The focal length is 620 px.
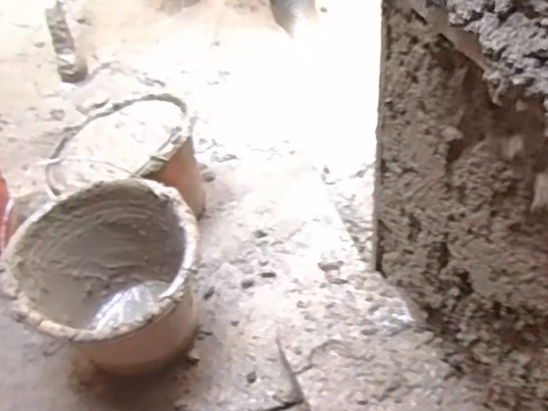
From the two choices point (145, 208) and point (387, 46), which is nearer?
point (387, 46)

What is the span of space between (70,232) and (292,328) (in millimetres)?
331

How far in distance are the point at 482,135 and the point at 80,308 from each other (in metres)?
0.606

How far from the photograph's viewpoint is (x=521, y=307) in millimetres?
510

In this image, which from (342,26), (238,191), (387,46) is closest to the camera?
(387,46)

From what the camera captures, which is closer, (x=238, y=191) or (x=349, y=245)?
(x=349, y=245)

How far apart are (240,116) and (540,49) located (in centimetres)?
89.8

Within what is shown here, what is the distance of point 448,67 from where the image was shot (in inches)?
20.17

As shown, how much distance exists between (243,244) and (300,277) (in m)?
0.123

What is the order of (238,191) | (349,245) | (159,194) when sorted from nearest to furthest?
(159,194) < (349,245) < (238,191)

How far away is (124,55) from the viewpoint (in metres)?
1.444

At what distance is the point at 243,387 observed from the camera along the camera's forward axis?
789 mm

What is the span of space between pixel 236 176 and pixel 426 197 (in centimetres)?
53.8

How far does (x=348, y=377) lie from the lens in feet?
2.395

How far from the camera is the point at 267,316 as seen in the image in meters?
0.860

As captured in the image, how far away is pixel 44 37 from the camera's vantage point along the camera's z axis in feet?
4.971

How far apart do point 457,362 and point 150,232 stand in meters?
0.457

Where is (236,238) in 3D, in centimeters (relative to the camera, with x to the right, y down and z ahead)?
(-5.9, 5.2, 98.3)

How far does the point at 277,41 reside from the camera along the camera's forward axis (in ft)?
4.431

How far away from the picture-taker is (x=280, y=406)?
76.8 centimetres

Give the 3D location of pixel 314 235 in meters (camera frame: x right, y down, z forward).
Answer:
(0.062, 0.046, 0.951)

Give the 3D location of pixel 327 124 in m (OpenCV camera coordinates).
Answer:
(0.101, -0.150, 1.166)

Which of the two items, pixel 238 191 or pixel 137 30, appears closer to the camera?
pixel 238 191
